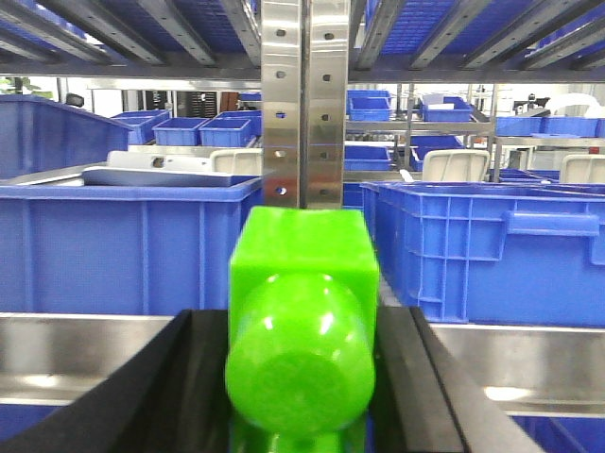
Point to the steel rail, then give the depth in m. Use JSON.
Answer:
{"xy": [95, 359], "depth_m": 0.502}

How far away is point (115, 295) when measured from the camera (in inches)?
20.89

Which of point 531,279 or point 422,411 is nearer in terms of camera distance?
point 422,411

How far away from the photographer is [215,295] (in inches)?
20.26

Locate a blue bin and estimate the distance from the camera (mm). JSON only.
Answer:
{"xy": [124, 245], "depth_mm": 525}

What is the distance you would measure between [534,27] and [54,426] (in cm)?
98.6

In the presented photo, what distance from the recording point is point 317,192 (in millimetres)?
631

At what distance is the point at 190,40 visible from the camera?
0.884 metres

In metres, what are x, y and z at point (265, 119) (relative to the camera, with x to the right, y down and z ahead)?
(-0.035, -0.113, 0.607)

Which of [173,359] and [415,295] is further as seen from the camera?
[415,295]

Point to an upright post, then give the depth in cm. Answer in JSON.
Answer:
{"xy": [304, 105], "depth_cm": 60.6}

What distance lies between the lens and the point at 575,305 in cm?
53.9

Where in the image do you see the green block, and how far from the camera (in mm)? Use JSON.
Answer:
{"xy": [302, 264], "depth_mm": 91}

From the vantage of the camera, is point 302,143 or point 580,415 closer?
point 580,415

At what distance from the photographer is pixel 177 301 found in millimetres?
525

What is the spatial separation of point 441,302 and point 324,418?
1.631 ft

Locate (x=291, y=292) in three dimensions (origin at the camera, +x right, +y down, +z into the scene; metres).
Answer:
(0.000, 0.016, 0.087)

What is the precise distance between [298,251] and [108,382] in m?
0.042

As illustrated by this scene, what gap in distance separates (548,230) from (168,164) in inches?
17.95

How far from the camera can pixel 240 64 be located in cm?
102.3

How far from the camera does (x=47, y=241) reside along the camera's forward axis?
0.521 m
